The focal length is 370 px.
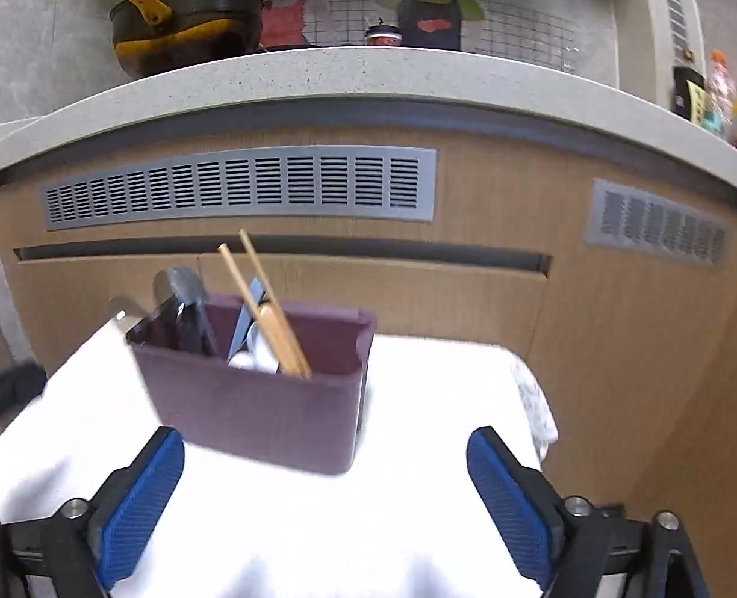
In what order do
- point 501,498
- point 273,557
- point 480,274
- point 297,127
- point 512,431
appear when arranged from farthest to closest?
point 480,274, point 297,127, point 512,431, point 273,557, point 501,498

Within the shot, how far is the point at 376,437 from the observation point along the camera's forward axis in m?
0.304

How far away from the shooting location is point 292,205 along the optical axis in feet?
1.306

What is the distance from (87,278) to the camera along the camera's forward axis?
460mm

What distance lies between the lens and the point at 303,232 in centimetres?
41.1

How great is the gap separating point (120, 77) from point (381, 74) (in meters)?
0.898

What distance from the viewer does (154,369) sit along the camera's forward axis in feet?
0.780

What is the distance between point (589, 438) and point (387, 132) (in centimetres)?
55.7

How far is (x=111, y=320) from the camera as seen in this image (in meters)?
0.450

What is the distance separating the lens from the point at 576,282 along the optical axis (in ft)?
1.335

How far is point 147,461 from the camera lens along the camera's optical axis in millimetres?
80

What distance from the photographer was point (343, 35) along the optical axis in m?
0.751

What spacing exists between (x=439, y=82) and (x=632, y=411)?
0.565 meters

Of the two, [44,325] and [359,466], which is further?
[44,325]

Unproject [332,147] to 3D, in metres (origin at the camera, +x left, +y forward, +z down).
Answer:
(0.035, 0.368, -0.160)

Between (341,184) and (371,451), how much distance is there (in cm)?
26.8

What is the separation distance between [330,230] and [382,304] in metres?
0.107

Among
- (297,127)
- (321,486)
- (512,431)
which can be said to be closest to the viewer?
(321,486)

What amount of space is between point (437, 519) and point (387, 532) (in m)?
0.038

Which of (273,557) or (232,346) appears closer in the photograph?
(273,557)

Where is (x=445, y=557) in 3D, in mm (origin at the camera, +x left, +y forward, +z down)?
(-57, 202, 172)

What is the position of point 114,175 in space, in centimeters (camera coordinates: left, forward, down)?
(32.9, 38.7, -17.2)

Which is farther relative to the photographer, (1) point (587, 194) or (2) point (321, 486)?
(1) point (587, 194)
